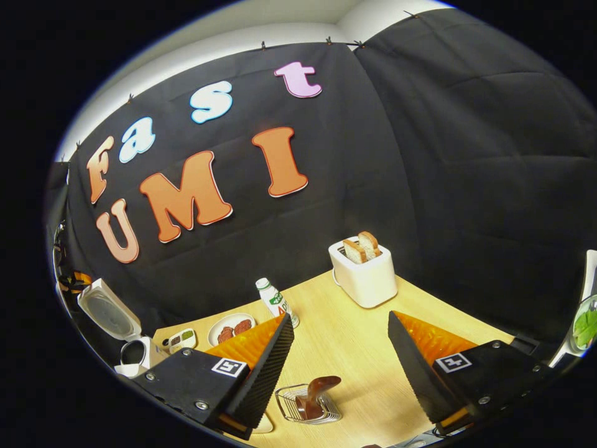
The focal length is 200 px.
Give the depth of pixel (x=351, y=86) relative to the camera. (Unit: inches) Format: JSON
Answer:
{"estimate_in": 29.5}
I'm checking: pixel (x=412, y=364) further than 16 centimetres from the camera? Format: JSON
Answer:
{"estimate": false}
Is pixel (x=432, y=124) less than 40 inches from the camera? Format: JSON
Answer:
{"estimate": true}
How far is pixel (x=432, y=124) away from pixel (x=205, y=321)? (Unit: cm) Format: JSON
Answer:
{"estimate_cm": 134.9}
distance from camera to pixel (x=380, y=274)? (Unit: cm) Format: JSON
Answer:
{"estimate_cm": 43.9}
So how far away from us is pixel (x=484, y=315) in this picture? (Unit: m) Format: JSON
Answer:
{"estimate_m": 0.538}
